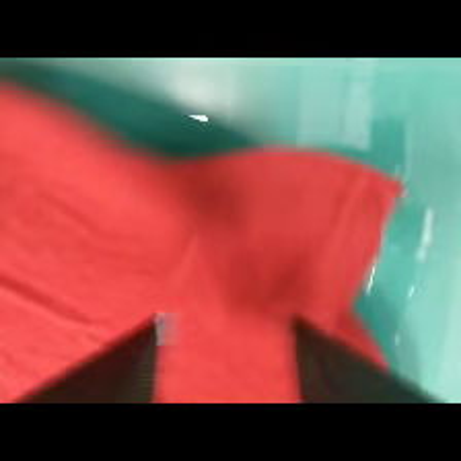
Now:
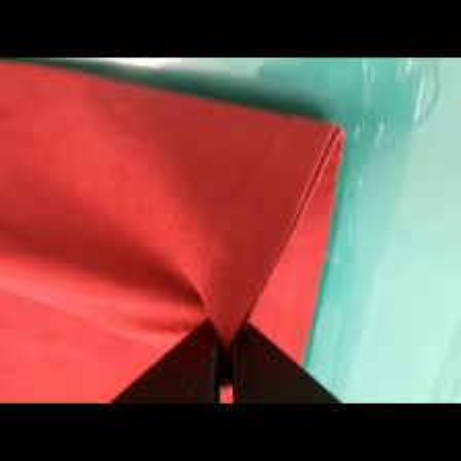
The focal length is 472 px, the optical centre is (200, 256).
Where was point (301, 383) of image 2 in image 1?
on the gripper
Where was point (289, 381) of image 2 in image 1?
on the gripper
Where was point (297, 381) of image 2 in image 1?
on the gripper
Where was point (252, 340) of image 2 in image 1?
on the gripper
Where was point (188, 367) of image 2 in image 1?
on the gripper
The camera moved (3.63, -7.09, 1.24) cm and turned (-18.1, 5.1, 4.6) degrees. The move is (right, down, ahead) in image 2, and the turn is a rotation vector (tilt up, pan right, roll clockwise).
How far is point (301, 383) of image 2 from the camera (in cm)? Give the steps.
Match in image 1: it moves with the camera, so can't triangulate
Depth by eye ~ 11.4 cm
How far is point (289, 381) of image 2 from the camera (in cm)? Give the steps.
Match in image 1: it moves with the camera, so can't triangulate
Depth by eye ~ 11.5 cm
